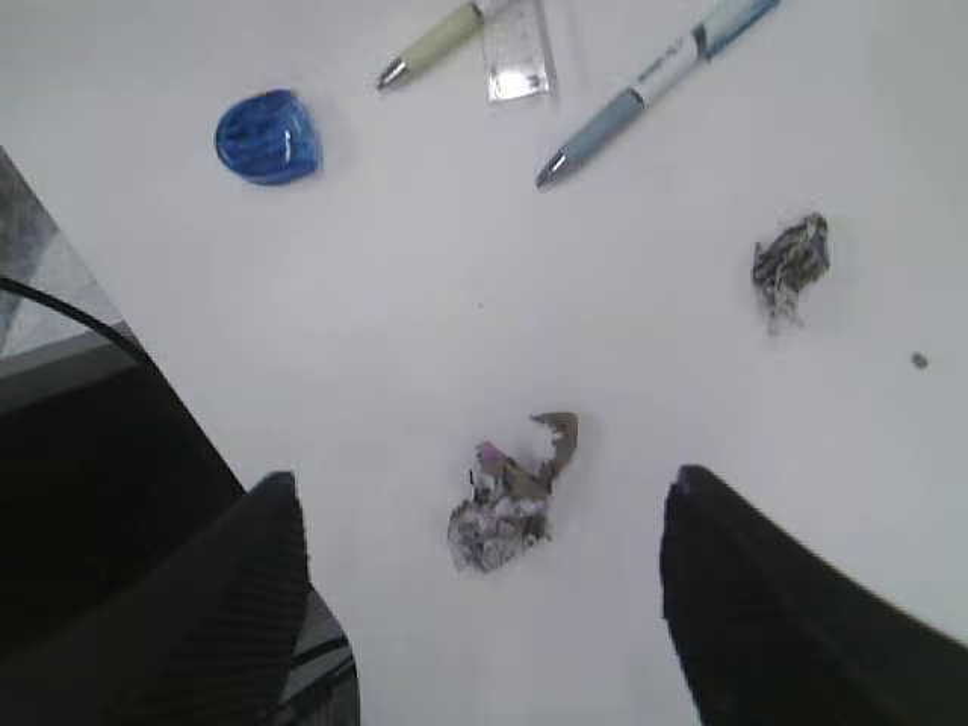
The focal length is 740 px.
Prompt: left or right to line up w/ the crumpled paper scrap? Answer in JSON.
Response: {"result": "right"}

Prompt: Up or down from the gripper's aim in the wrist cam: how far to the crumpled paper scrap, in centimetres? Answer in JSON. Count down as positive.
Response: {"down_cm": 11.0}

